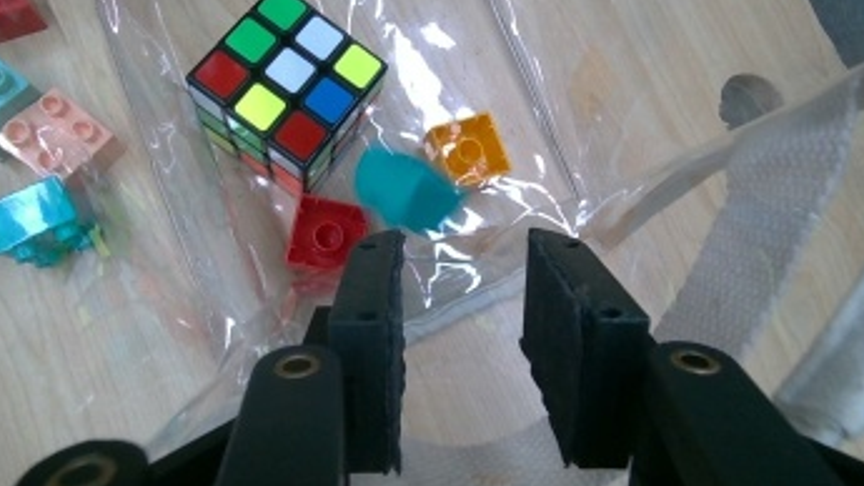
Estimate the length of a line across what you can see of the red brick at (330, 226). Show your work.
Physical span ≈ 3.2 cm
Edge pixels: (318, 270), (338, 200)
Span in pixels = sqrt((338 - 318)^2 + (270 - 200)^2) = 73 px
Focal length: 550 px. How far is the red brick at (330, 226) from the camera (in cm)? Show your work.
Distance from the camera = focal length * physical span / span in pixels = 550 * 3.2 / 73 = 24.1 cm
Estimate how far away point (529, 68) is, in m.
0.30
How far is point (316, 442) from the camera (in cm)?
5.5
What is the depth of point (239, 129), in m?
0.21
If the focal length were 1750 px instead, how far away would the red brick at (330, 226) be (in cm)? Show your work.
Distance from the camera = focal length * physical span / span in pixels = 1750 * 3.2 / 73 = 76.7 cm
